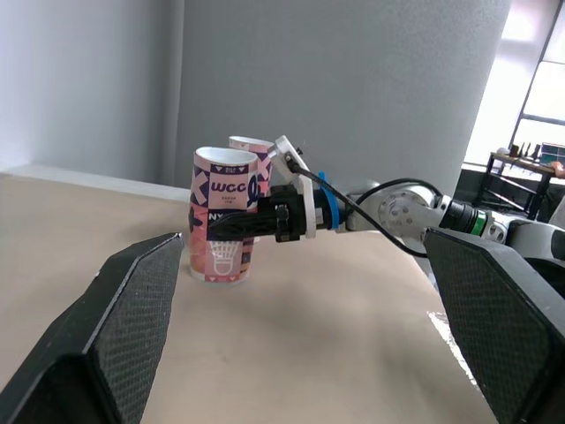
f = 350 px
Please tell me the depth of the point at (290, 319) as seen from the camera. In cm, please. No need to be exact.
36 cm.

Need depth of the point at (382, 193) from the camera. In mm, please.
400 mm.

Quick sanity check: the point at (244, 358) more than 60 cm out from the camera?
No.

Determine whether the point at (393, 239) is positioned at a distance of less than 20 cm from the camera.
No.

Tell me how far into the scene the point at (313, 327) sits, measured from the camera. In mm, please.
354 mm.

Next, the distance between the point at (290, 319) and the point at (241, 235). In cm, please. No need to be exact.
10 cm.

